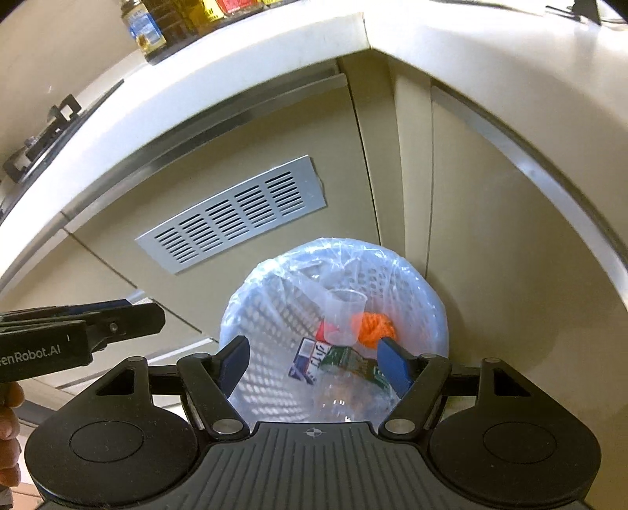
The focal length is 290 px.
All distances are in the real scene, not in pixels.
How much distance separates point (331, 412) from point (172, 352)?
1.224ft

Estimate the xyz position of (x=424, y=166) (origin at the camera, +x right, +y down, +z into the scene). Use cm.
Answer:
(11.5, -10.7, 27.0)

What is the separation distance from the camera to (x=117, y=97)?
1.001ft

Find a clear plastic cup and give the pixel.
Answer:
(343,318)

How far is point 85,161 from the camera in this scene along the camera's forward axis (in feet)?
0.641

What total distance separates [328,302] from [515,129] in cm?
32.3

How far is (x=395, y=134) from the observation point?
0.963 ft

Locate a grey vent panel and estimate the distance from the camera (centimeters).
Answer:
[235,221], 33.6 centimeters

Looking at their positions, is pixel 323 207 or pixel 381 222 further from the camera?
pixel 381 222

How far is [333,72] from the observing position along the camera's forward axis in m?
0.224

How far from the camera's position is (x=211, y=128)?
237 millimetres

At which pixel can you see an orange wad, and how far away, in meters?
[374, 327], 0.385 meters

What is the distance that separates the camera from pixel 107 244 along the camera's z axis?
298 mm

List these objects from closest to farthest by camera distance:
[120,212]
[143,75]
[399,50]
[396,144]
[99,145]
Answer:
1. [399,50]
2. [99,145]
3. [120,212]
4. [396,144]
5. [143,75]

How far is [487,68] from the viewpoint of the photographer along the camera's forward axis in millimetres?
90

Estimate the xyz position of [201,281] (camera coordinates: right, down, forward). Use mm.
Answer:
(-157, 15, 401)

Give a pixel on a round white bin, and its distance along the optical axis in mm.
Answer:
(334, 274), 362 mm

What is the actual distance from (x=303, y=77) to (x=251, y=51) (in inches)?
2.37

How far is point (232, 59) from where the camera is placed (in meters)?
0.176

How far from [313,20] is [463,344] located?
38.7 centimetres

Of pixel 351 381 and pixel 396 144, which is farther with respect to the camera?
pixel 351 381
